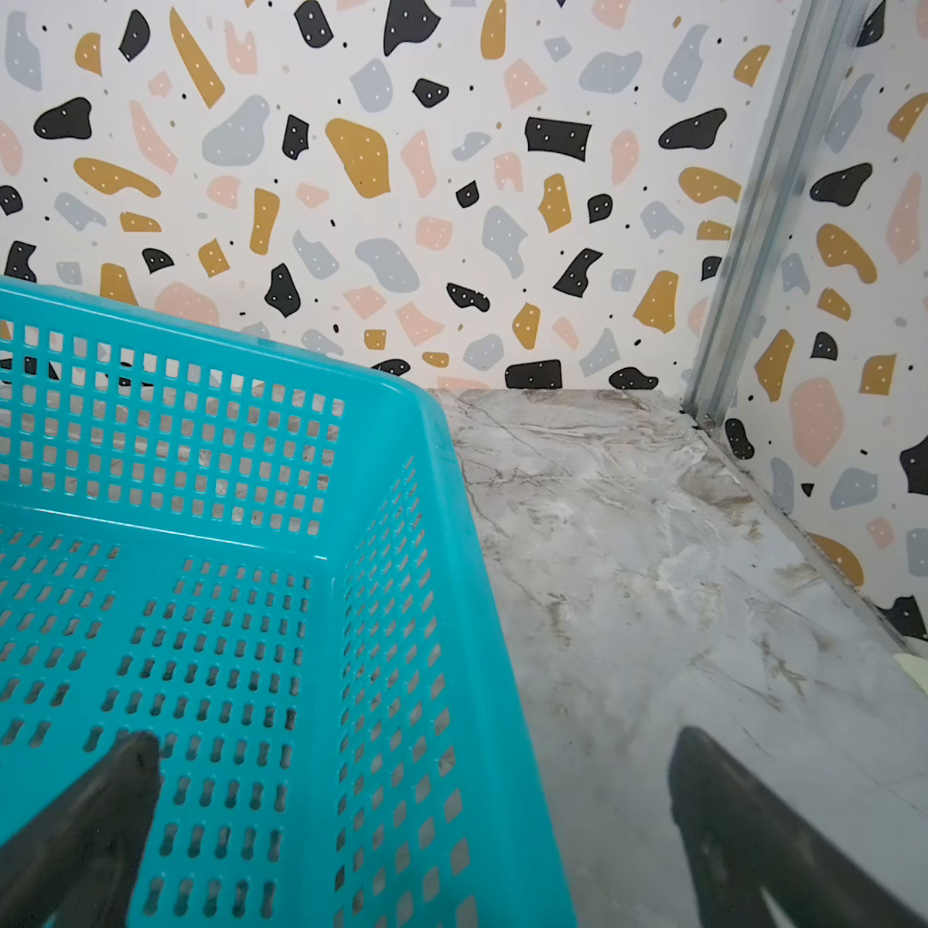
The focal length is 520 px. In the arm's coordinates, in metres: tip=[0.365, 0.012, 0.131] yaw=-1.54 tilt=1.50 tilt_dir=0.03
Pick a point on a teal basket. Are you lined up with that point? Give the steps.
Teal basket: pixel (52, 520)
Going straight down, the gripper lands at: (405, 892)
Offset right in the picture ≈ -0.186 m
Offset up in the picture ≈ 0.166 m
Picture right, in the arm's axes = (cos(yaw), sin(yaw)) = (cos(-1.54), sin(-1.54)) = (0.031, -1.000)
Picture up, in the arm's axes = (-sin(yaw), cos(yaw)) = (1.000, 0.031)
Move = offset right × picture right + offset up × picture up = -0.186 × (0.031, -1.000) + 0.166 × (1.000, 0.031) = (0.160, 0.191) m
New position = tip + move = (0.365, 0.012) + (0.160, 0.191) = (0.525, 0.203) m
Length of the move = √(0.160² + 0.191²) = 0.249 m
Lined up (within 0.02 m)? 0.249 ≥ 0.02, so no
